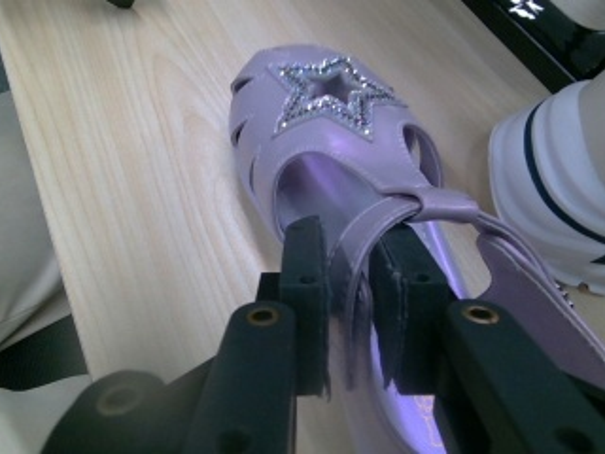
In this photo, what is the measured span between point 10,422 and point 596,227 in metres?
0.301

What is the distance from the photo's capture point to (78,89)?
7.81 inches

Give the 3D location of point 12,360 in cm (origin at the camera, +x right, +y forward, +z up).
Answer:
(-23.5, 33.5, -10.8)

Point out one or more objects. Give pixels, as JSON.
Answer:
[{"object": "purple star sandal", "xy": [335, 142]}]

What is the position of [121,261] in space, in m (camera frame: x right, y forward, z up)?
(-0.070, 0.160, -0.014)

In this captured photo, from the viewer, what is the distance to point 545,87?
19.9cm

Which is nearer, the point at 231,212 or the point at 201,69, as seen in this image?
the point at 231,212

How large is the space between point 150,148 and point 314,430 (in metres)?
0.134

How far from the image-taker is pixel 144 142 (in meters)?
0.185

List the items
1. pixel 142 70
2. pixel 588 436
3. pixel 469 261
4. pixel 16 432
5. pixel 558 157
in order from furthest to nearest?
pixel 16 432 > pixel 142 70 > pixel 469 261 > pixel 558 157 > pixel 588 436

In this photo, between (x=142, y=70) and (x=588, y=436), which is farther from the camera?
(x=142, y=70)

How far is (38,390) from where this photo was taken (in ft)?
0.882

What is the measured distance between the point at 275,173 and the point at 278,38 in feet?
0.391

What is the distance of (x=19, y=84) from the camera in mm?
200

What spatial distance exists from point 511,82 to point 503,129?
0.052 meters

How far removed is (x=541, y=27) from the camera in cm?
20.2

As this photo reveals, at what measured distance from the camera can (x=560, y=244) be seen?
0.142 metres

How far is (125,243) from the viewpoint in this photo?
164mm
